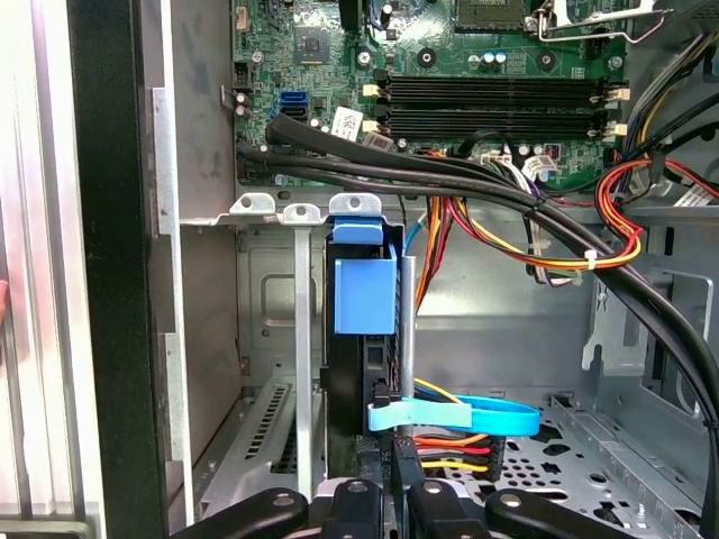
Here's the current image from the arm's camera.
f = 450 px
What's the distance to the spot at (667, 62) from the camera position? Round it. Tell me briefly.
The spot at (667, 62) sits 28 centimetres from the camera.
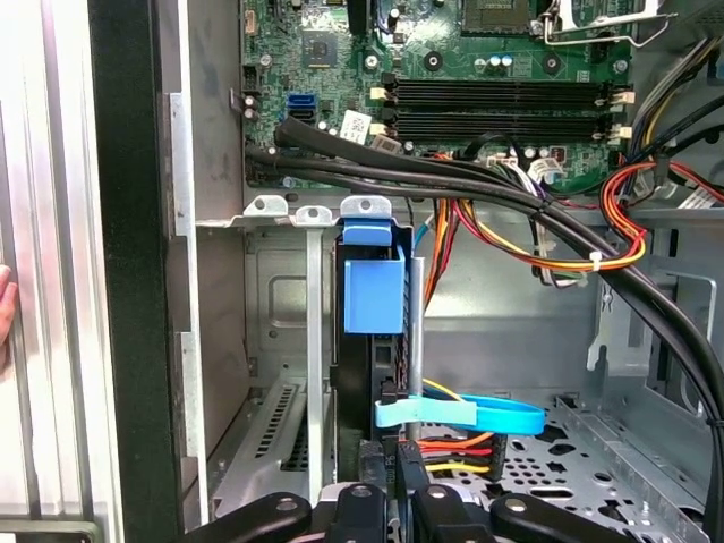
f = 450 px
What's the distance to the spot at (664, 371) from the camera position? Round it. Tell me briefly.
The spot at (664, 371) sits 31 centimetres from the camera.
